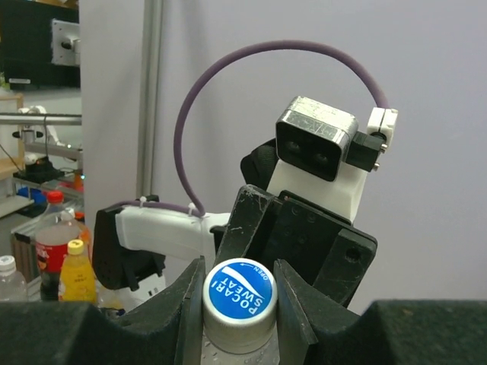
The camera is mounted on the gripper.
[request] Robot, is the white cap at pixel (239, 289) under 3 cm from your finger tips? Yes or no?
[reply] Yes
